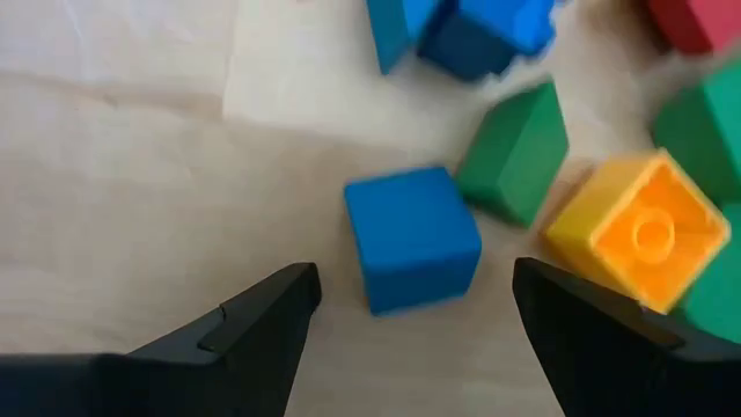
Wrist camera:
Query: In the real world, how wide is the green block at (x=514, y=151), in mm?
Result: About 26 mm
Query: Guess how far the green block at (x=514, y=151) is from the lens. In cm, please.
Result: About 9.2 cm
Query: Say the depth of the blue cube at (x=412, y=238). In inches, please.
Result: About 3.8 in
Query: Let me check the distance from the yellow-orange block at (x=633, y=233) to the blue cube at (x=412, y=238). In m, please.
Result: About 0.060 m
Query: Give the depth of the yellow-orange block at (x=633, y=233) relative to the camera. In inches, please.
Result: About 3.9 in
